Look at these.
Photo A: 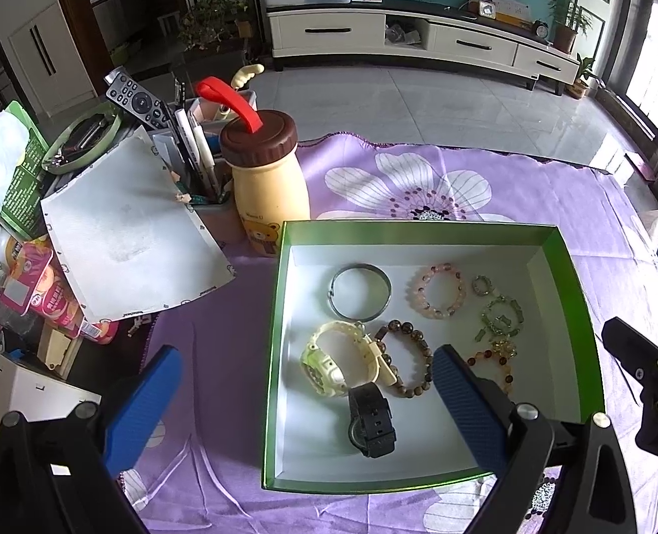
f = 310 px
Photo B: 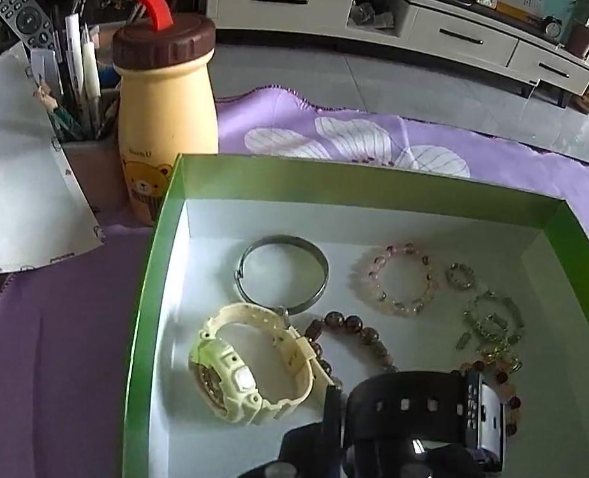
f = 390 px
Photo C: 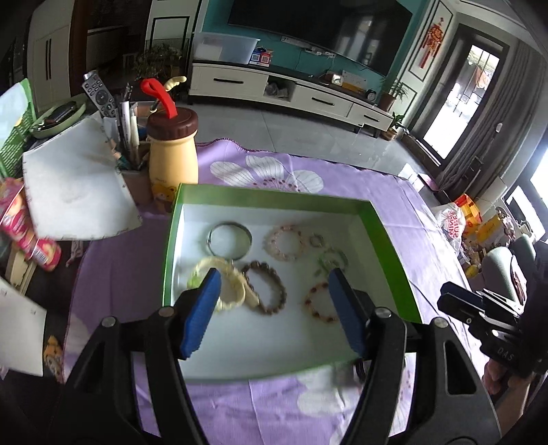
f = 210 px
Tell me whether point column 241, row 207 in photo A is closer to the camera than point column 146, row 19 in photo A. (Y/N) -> Y
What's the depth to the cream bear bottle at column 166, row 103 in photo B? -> 211 mm
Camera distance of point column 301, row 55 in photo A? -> 1367 mm
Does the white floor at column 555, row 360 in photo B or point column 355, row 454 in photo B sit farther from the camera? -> the white floor at column 555, row 360 in photo B
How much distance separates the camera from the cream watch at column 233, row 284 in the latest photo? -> 231 mm
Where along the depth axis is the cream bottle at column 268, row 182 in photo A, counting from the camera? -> 236 mm
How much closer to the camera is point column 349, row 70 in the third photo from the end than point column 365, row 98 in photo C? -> 316 mm
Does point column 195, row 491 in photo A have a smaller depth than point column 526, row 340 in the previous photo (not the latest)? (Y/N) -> Y
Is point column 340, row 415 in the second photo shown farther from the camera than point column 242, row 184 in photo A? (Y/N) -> N
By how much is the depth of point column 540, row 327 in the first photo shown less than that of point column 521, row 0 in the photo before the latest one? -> 1308 mm
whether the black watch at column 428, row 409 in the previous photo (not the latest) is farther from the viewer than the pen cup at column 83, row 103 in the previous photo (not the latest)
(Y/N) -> N
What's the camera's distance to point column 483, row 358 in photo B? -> 226 mm
